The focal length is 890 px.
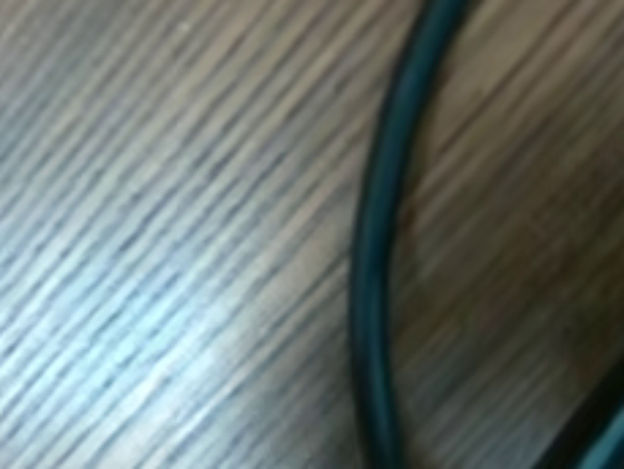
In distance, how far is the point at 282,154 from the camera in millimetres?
124

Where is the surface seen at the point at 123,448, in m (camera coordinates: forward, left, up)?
(0.136, 0.029, -0.033)

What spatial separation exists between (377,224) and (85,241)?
1.73 inches

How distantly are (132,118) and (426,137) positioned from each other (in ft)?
0.137

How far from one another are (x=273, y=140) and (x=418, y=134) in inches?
0.79

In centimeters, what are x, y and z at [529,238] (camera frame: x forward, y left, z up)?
(11.8, -2.9, -0.1)

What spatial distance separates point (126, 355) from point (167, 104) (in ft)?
0.124

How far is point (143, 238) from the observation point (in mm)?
130

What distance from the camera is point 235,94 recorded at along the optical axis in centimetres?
12.4

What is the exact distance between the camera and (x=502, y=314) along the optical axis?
4.73 inches

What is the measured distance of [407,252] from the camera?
0.122 meters

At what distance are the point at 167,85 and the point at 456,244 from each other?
0.046 meters

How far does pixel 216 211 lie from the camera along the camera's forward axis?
0.127 meters

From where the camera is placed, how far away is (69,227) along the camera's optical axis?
0.133 meters

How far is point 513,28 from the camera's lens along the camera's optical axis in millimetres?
114

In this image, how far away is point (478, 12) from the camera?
0.115 m

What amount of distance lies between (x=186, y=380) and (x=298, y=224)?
0.030 meters

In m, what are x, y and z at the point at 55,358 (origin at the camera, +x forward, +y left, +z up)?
(0.136, 0.039, -0.019)
